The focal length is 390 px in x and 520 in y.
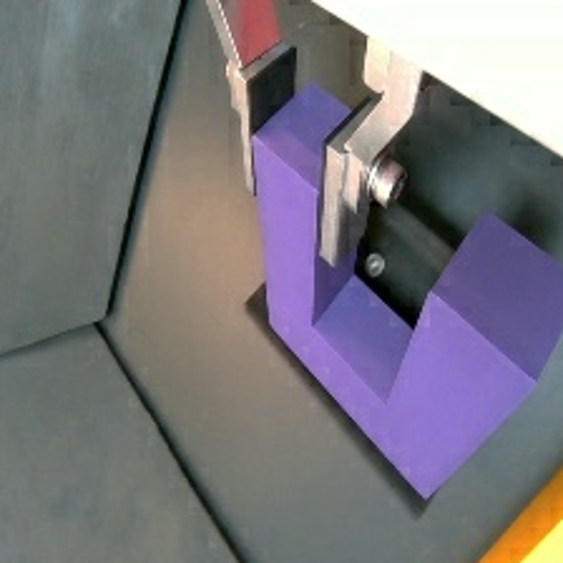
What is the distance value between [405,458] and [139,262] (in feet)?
0.83

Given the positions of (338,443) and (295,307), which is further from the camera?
(338,443)

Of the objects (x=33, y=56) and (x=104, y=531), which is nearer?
(x=33, y=56)

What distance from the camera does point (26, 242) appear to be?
33.1 cm

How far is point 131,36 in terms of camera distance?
27.8 centimetres

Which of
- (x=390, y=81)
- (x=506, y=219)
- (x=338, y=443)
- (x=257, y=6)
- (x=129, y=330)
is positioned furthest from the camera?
(x=129, y=330)

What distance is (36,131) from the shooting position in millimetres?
298

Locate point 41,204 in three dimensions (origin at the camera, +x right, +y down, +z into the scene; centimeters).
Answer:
(-19.6, -4.7, 31.9)

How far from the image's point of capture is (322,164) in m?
0.12

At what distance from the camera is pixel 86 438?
1.107 ft

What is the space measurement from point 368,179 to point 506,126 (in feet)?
0.35

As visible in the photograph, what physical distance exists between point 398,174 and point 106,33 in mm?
254

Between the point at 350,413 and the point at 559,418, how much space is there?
3.66 inches

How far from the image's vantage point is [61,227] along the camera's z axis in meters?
0.33

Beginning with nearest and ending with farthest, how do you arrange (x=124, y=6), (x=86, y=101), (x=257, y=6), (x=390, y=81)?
1. (x=390, y=81)
2. (x=257, y=6)
3. (x=124, y=6)
4. (x=86, y=101)

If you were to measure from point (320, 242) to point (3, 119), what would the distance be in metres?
0.28

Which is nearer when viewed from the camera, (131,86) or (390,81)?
(390,81)

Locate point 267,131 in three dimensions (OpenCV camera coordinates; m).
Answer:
(-0.005, -0.039, 0.136)

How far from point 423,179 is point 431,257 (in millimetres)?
57

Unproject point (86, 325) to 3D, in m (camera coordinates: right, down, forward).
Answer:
(-0.191, 0.032, 0.382)

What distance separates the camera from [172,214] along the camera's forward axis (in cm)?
30.8

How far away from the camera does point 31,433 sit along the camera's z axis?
34.3 centimetres

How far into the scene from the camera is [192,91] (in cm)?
28.4
